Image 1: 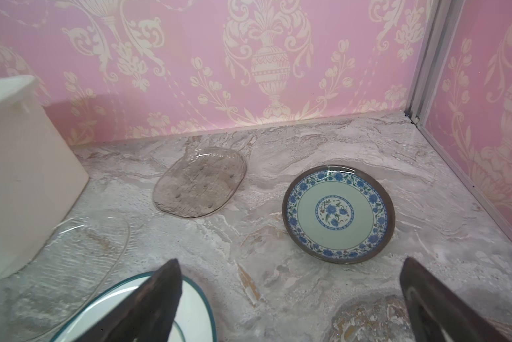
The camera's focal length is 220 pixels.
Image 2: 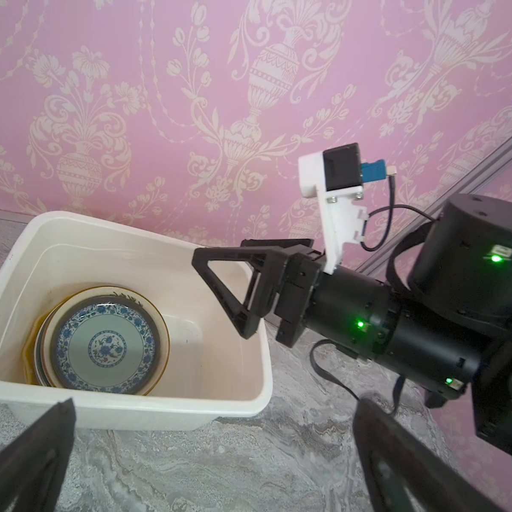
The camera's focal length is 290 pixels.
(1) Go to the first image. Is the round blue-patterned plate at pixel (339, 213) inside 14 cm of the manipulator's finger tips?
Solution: No.
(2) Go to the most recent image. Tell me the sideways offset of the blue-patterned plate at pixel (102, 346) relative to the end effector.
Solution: Measured sideways from the fingers, the position of the blue-patterned plate at pixel (102, 346) is 16 cm left.
